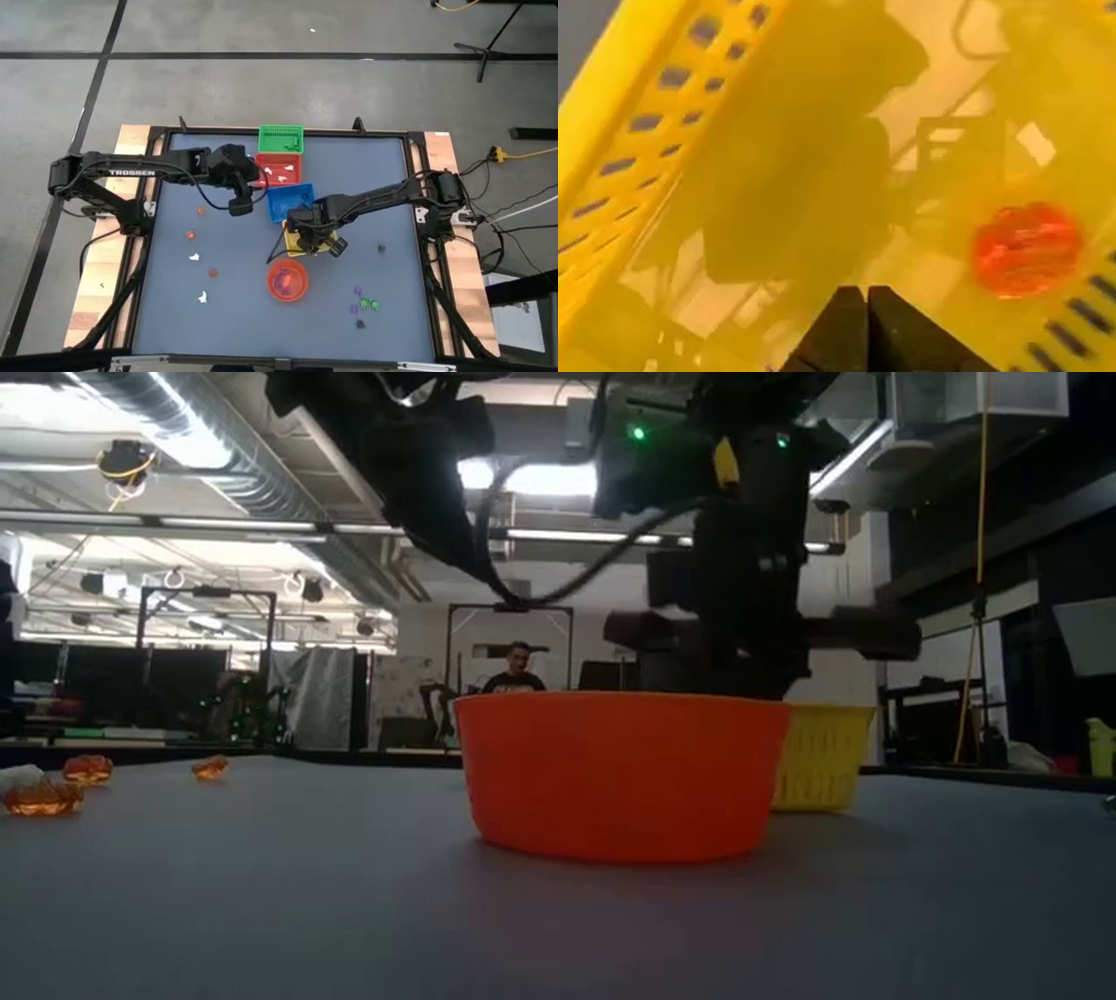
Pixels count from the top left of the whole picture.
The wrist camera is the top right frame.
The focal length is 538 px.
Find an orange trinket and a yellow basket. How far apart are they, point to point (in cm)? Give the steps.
Orange trinket: at (1027, 250), depth: about 11.9 cm
Yellow basket: at (776, 147), depth: about 11.1 cm
Difference in the image plane: about 6.0 cm
Depth difference = 11.9 - 11.1 = 0.8 cm
Straight-line distance = sqrt(difference in the image plane^2 + depth difference^2) = sqrt(6.0^2 + 0.8^2) = 6.1 cm
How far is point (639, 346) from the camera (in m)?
0.12
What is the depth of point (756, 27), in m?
0.10
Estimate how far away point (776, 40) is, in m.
0.10
